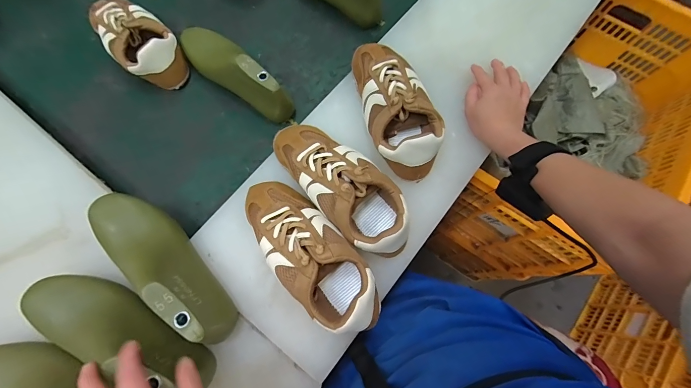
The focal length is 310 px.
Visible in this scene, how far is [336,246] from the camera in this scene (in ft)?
1.16

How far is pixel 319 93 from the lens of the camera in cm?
52.3

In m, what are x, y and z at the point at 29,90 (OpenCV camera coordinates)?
(-0.522, -0.171, 0.519)

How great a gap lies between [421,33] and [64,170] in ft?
1.93

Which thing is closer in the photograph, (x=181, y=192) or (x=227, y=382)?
(x=227, y=382)

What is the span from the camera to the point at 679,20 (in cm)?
72.6

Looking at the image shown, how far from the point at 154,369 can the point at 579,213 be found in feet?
1.47

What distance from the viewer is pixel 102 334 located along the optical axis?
33.1cm

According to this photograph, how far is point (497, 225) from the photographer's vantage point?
2.331ft

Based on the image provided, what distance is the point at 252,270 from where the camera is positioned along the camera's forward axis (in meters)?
0.41

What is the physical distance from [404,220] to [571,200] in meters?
0.17

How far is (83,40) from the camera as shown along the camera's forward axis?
555 millimetres

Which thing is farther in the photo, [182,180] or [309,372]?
[182,180]

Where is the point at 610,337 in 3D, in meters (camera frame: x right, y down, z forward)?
(0.851, 0.462, 1.010)

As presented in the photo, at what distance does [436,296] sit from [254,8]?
0.58 metres

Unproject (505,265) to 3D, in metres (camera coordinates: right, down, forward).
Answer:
(0.439, 0.198, 0.865)

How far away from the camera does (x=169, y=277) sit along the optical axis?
1.110 ft

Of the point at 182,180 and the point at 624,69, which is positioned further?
the point at 624,69

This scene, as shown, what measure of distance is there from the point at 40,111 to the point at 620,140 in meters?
1.17

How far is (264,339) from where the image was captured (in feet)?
1.25

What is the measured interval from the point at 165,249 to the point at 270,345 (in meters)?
0.17

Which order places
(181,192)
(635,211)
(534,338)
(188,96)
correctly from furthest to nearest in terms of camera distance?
1. (188,96)
2. (181,192)
3. (534,338)
4. (635,211)

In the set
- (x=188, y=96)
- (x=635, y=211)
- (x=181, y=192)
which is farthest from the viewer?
(x=188, y=96)
